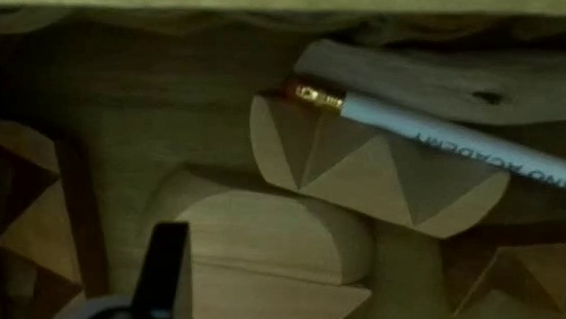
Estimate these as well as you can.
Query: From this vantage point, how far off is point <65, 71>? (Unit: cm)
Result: 23.2 cm.
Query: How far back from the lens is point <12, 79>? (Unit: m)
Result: 0.233 m.
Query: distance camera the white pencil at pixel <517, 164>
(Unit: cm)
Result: 20.8 cm.
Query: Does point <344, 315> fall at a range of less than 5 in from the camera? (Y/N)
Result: N.
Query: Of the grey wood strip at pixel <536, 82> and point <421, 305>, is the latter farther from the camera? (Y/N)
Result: Y.
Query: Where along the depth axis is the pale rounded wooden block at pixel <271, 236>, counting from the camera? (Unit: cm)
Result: 21.7 cm.
